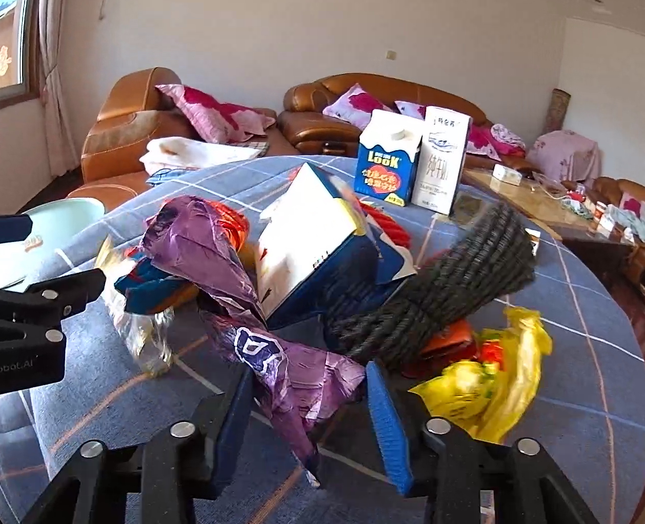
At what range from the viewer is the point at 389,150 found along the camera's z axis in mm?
364

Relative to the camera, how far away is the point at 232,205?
322 mm

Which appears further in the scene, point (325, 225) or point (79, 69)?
point (79, 69)

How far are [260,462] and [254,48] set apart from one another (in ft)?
9.213

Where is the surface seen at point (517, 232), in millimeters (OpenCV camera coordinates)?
(98, -17, 138)

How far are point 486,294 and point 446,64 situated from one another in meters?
3.347

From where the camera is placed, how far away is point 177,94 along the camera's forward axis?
4.180 ft

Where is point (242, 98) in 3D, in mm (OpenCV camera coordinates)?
(-648, -1393, 2366)

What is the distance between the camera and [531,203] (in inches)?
46.95

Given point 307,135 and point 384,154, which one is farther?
point 307,135

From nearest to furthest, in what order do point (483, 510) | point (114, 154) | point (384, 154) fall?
point (483, 510) < point (384, 154) < point (114, 154)

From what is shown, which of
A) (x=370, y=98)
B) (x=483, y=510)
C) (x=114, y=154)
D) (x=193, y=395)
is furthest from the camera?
(x=370, y=98)

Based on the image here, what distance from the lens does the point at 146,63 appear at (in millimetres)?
1914

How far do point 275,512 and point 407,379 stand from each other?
95mm

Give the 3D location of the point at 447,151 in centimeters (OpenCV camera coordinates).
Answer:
(15.2, -13.6, 34.8)

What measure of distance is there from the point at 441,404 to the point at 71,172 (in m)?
2.999

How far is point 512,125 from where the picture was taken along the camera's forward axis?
304.4 centimetres

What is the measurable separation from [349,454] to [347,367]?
4.3 centimetres

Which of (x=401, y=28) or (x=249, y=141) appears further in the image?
(x=401, y=28)

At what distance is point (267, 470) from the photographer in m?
0.108

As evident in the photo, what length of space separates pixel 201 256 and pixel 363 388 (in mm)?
90

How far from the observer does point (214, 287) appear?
133 mm

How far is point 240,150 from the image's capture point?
3.868 feet
